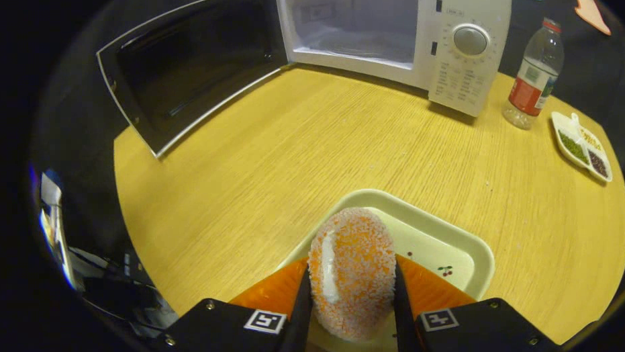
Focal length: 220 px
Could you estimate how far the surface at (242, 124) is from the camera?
around 319 millimeters

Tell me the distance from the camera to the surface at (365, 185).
around 216 millimeters

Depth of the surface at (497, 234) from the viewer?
around 147 millimeters

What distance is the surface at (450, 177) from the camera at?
around 201 millimeters

